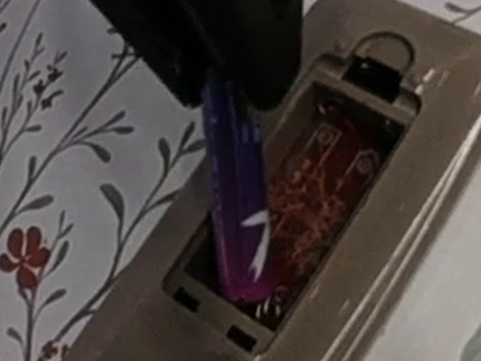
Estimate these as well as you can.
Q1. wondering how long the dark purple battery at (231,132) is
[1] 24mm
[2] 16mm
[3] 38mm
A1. [3]

